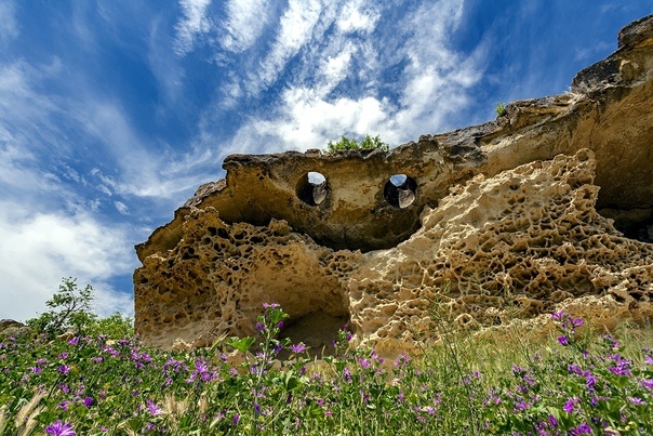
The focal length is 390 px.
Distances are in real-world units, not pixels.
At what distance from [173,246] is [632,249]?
1265cm

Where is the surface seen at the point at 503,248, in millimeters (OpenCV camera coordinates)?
(4229, 724, 9375)

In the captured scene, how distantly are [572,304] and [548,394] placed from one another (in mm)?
6498

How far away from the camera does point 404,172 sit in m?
11.8

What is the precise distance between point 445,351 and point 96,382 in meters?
2.62

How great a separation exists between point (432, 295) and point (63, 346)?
7.32m

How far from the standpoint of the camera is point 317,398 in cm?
267

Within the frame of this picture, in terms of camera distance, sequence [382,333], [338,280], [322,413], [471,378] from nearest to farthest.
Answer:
[322,413] < [471,378] < [382,333] < [338,280]

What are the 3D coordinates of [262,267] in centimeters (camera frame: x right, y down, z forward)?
(-190, 147, 1156)

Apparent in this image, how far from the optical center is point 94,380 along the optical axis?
2.75m

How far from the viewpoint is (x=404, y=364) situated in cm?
377

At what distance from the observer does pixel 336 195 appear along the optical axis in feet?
40.0

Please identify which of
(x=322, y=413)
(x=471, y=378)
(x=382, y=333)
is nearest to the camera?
(x=322, y=413)

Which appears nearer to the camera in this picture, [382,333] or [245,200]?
[382,333]

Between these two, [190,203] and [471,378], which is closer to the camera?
[471,378]

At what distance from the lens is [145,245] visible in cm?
1297

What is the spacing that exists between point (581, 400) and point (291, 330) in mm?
11721

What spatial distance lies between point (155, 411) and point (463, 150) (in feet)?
36.3

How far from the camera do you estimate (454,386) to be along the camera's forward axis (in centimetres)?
315

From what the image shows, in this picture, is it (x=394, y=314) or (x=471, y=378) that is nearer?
(x=471, y=378)

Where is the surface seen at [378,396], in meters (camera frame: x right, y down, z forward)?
(0.30, 1.02, 2.24)

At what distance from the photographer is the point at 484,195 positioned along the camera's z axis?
1016cm

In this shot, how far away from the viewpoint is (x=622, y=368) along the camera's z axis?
6.08ft
